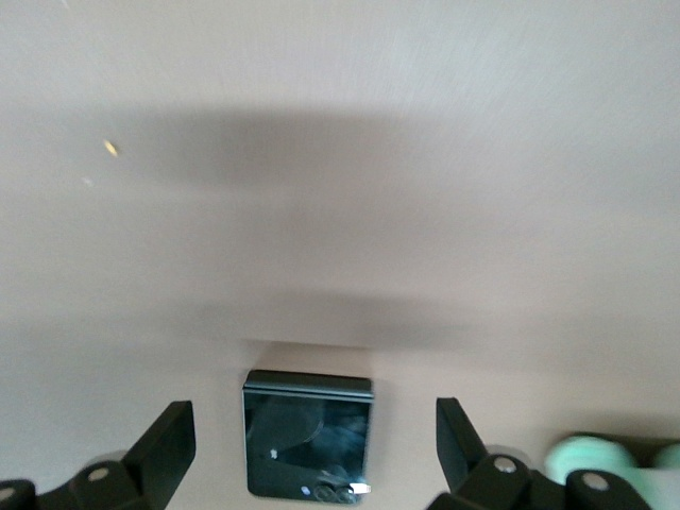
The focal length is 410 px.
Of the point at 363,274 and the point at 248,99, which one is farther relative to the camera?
the point at 363,274

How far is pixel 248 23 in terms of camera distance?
0.583 ft

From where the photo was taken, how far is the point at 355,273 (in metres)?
0.215

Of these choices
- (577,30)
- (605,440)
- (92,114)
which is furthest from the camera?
(605,440)

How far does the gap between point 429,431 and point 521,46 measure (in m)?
0.211

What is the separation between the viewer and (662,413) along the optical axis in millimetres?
234

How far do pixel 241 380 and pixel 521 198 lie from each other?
7.20 inches

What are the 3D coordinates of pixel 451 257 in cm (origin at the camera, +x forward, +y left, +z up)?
(20.9, -5.5, 0.0)

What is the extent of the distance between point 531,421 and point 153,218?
0.241 metres

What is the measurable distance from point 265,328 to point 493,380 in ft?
0.435

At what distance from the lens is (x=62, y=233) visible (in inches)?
8.47

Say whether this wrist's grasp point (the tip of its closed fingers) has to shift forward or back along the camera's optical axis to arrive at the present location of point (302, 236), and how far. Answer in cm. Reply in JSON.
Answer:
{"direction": "forward", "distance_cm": 4.6}

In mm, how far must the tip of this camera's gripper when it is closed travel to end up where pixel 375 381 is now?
81

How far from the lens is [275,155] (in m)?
0.197

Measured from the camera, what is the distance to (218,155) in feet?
0.649

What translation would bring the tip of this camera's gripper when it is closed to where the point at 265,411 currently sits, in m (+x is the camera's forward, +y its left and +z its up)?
(0.071, 0.034, -0.029)

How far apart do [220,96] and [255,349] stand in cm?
13.5

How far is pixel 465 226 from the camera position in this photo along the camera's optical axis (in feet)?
0.668

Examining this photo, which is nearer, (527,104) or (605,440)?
(527,104)

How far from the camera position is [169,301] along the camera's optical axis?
0.741 ft

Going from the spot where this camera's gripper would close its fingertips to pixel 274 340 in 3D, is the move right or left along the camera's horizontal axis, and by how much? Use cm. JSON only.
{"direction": "left", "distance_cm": 2.7}

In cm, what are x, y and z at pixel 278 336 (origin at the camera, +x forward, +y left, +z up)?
(23.0, 3.6, -4.5)

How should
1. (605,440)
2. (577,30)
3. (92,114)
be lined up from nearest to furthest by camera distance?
1. (577,30)
2. (92,114)
3. (605,440)

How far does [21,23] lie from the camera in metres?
0.182

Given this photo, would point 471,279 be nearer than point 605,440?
Yes

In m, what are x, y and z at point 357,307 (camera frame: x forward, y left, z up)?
(0.222, -0.008, -0.027)

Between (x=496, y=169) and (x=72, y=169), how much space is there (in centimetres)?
20.8
